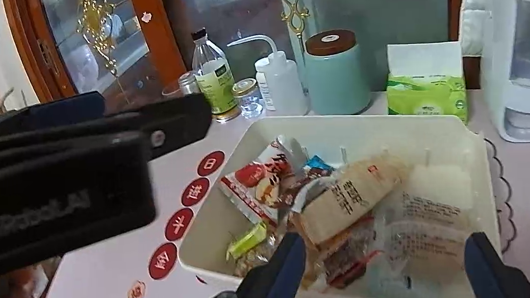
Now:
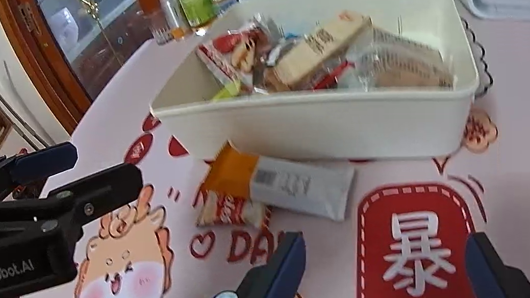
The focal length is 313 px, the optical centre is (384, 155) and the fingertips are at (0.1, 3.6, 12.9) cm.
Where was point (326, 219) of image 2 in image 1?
out of view
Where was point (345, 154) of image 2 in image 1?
out of view
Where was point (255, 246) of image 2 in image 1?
out of view
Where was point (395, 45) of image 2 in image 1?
[424, 219]
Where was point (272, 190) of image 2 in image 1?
out of view
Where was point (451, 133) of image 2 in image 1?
out of view
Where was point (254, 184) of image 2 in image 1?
out of view
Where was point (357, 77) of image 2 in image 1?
[386, 262]
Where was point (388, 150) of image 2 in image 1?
out of view
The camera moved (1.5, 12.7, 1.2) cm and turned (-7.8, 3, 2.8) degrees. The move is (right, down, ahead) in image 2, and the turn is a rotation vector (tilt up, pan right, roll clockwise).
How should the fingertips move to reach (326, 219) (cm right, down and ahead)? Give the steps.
Match in image 1: out of view, so can't triangulate
Depth by eye ≈ 25.6 cm
Right of the camera ≈ -4.9 cm
Down from the camera ≈ 5.4 cm
From the fingertips = (right, down, depth) − fingertips = (-4.9, 5.4, 25.6) − (0.1, 3.6, 12.9) = (-5.0, 1.8, 12.7) cm
Between the fingers? no
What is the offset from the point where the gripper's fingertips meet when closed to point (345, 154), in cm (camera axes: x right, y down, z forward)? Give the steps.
Match in image 1: out of view, so can't triangulate
Depth by eye ≈ 28.5 cm
Right of the camera = (x − centre x) × depth / focal length = (345 − 384) × 28.5 / 313 = -3.6 cm
Down from the camera = (y − centre y) × depth / focal length = (154 − 155) × 28.5 / 313 = -0.1 cm
From the fingertips = (right, down, depth) − fingertips = (-3.6, -0.1, 28.5) − (0.1, 3.6, 12.9) = (-3.7, -3.7, 15.6) cm
Between the fingers? no
